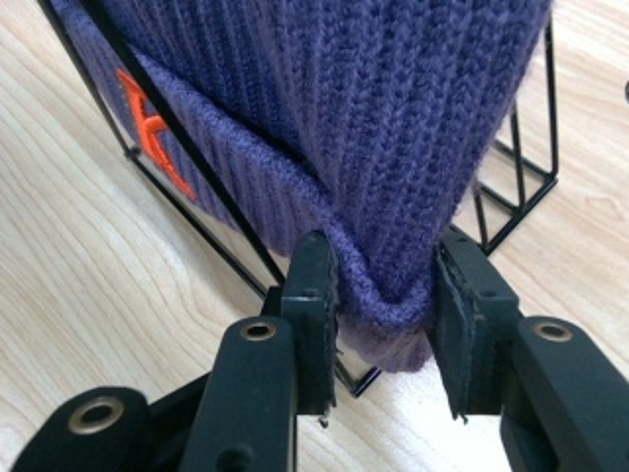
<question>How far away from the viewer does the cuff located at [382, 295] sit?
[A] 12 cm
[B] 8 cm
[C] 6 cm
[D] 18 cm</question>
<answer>B</answer>
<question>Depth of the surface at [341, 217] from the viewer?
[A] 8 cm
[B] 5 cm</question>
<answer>A</answer>
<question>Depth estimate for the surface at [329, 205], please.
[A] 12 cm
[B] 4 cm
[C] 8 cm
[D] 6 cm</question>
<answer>C</answer>
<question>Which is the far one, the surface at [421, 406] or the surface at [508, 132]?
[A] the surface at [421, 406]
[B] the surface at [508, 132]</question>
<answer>B</answer>
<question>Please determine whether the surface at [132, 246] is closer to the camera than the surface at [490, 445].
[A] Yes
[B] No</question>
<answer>B</answer>
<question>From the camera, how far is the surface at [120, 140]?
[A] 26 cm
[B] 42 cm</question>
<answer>A</answer>
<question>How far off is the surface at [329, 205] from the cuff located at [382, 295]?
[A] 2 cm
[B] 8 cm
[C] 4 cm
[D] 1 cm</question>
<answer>A</answer>
